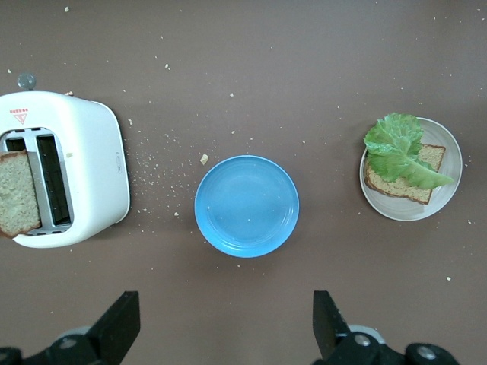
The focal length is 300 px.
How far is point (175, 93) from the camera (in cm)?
55.1
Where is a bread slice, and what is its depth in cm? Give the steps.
Pixel: (19, 209)
Opposite edges: (20, 151), (20, 233)
Size in the image = 233 - 151 = 82 px
Actual size ~ 11.0 cm
Distance = focal length * actual size / size in the image = 300 * 11.0 / 82 = 40.2 cm
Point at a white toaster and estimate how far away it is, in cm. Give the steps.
Pixel: (70, 136)
Opposite edges: (53, 93), (76, 242)
Size in the image = sqrt((76 - 53)**2 + (242 - 93)**2) = 151 px
Actual size ~ 21.0 cm
Distance = focal length * actual size / size in the image = 300 * 21.0 / 151 = 41.7 cm
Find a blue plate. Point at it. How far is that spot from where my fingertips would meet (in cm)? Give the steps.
Where the fingertips would meet: at (227, 297), depth ~ 16.4 cm
Blue plate: at (246, 201), depth ~ 57.6 cm
Forward = object depth - fingertip depth = 57.6 - 16.4 = 41.2 cm
Right of the fingertips ~ 1.1 cm
Down from the fingertips ~ -3.2 cm
Straight-line distance = sqrt(forward**2 + right**2 + down**2) = sqrt(41.2**2 + 1.1**2 + (-3.2)**2) = 41.3 cm
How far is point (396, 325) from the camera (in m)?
0.624
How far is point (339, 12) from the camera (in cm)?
53.6
